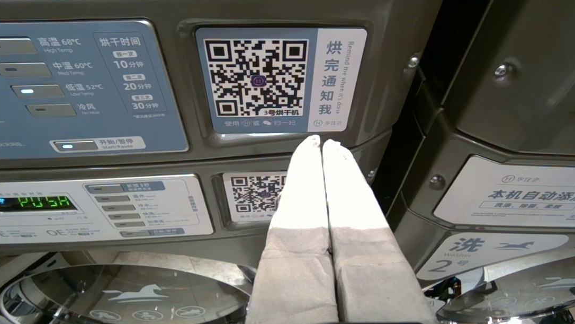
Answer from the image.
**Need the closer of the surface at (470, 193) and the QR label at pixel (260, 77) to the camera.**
QR label at pixel (260, 77)

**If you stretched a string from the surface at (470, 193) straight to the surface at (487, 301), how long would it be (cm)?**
43.7

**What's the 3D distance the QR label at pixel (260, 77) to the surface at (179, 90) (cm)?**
5.5

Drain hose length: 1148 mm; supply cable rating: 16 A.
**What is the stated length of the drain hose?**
1148 mm

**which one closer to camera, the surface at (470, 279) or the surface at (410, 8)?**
surface at (410, 8)

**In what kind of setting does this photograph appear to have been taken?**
It appears to have been taken in a laundry area with washing and drying machines.

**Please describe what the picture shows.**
The picture shows two pale gripper fingers in front of dark grey laundry machines with control panels, printed labels and round doors.

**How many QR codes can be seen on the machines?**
Two QR codes can be seen.

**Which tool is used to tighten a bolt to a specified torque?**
A torque wrench

